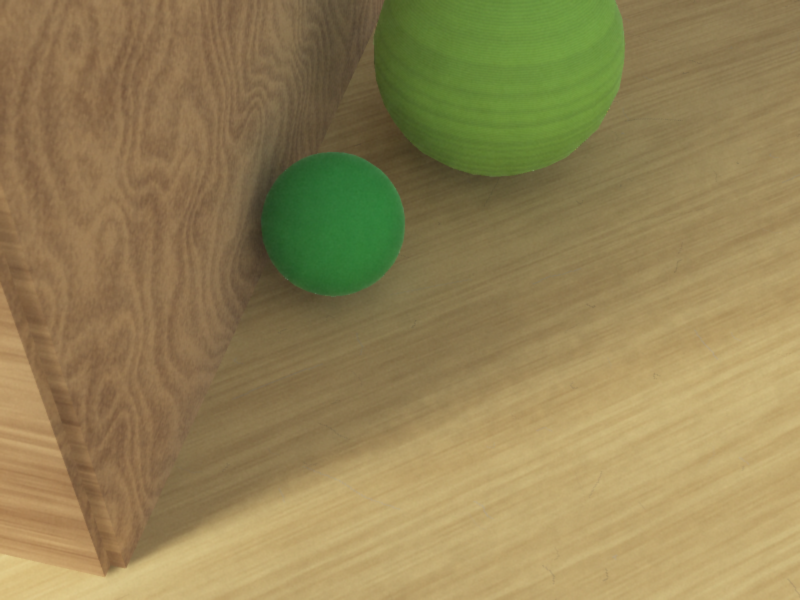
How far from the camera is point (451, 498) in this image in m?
0.298

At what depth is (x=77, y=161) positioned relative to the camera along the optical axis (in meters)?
0.219

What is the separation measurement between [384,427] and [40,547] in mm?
94

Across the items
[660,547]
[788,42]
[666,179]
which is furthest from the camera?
[788,42]

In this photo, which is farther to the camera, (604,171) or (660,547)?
(604,171)

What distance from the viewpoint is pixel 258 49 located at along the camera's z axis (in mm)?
313

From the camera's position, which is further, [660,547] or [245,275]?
[245,275]

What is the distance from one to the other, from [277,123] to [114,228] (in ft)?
0.367

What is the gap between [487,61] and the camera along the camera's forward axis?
33.4 cm

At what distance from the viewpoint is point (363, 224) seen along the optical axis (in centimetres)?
32.0

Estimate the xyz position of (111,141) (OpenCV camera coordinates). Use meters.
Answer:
(-0.059, -0.032, 0.232)

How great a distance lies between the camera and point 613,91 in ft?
1.181

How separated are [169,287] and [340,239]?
5.8 centimetres

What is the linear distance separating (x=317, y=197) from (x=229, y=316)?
4.4 cm

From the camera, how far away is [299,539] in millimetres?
290

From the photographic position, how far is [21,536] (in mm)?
277

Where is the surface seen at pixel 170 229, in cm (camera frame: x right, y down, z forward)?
(-5.5, -1.7, 27.3)
